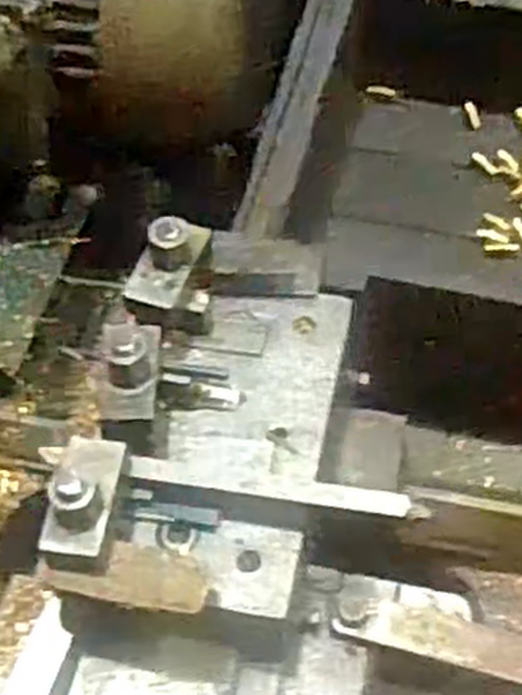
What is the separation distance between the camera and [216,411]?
0.493 m

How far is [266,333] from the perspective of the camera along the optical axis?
0.519 m

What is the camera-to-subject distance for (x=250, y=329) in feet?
1.709

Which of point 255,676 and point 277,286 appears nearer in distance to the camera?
point 255,676

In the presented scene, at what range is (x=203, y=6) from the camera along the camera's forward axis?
0.617 meters

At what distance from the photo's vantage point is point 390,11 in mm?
835

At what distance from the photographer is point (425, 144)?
832 millimetres

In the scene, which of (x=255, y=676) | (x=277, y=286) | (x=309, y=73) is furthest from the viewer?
(x=309, y=73)

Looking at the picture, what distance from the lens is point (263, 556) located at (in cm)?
44.8

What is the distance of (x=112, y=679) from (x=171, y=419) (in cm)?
12.4

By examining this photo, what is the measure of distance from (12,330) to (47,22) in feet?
0.651

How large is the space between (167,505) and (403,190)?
0.434 meters

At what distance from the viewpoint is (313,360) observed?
50.5 cm

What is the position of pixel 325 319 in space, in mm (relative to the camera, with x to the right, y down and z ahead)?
(34, -14, 520)

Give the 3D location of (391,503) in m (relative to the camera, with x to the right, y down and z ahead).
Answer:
(0.057, 0.068, 0.434)

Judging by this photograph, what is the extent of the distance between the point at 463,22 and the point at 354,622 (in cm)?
55.9

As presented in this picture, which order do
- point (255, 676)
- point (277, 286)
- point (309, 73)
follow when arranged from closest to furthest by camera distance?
1. point (255, 676)
2. point (277, 286)
3. point (309, 73)

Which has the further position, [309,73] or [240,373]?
[309,73]

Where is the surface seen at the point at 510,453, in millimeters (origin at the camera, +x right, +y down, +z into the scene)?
(177, 75, 709)

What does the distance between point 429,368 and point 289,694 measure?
1.058 feet

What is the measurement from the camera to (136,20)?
0.621 metres

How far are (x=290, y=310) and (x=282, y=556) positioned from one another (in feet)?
0.452
